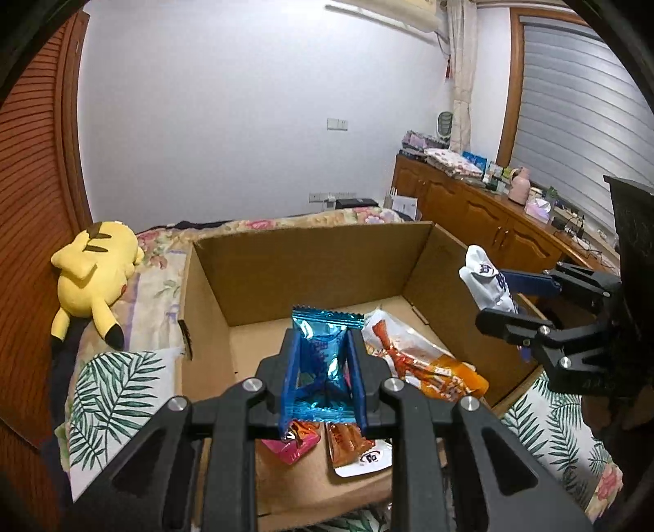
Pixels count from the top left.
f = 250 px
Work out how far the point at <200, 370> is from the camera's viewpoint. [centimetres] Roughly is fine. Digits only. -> 15
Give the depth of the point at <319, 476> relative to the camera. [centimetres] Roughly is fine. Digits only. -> 16
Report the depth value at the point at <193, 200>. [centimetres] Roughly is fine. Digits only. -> 161
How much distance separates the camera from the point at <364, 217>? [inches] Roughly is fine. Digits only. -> 49
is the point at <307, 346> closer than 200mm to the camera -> yep
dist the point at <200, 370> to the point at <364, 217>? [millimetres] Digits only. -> 1181
